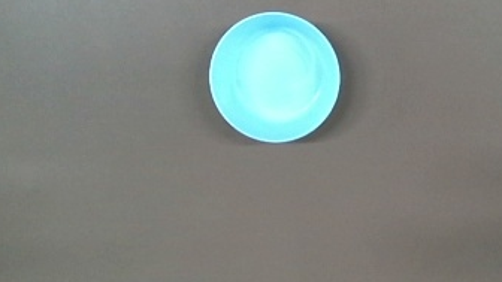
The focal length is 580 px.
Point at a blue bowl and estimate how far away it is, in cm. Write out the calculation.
Position in the image: (274, 70)
Endpoints: (209, 77), (339, 77)
Apparent size = 339 - 209 = 130 px
True size ≈ 12.3 cm
Depth = focal length · true size / apparent size = 580 · 12.3 / 130 = 54.9 cm
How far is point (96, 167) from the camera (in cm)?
58.4
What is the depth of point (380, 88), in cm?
57.2
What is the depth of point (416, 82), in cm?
57.0
